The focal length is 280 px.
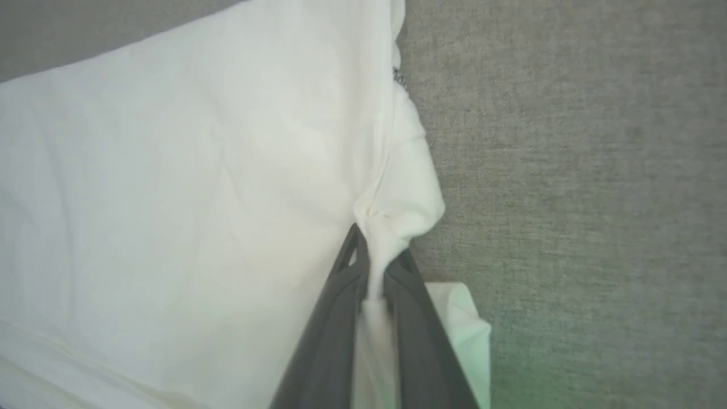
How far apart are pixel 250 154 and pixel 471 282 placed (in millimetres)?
102

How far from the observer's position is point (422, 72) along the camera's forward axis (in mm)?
104

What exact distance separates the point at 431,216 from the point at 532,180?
34mm

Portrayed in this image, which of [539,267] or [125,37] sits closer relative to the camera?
[539,267]

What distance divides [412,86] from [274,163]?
6.3 centimetres

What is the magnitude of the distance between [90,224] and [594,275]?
0.735 feet

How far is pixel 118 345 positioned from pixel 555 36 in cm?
22.5

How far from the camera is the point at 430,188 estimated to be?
0.093 meters

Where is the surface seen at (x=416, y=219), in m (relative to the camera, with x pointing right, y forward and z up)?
(0.017, 0.091, -0.005)

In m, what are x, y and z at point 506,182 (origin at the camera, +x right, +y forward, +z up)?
(0.046, 0.091, 0.007)

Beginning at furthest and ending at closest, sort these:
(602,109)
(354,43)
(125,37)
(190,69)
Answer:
(125,37) → (190,69) → (354,43) → (602,109)

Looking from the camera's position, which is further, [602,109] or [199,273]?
[199,273]

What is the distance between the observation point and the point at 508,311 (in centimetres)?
8.7

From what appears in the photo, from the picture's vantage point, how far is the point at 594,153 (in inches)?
3.35

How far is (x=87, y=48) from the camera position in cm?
17.1

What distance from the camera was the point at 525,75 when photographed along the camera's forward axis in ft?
0.307

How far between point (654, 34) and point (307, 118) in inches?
4.82

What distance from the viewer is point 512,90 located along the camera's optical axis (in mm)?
94

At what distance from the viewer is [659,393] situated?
7.4 centimetres

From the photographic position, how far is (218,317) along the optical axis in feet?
0.389

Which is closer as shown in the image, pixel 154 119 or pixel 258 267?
pixel 258 267

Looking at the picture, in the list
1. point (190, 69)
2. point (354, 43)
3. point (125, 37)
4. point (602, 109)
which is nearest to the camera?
point (602, 109)

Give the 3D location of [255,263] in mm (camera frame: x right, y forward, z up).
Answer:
(-46, 116, -25)
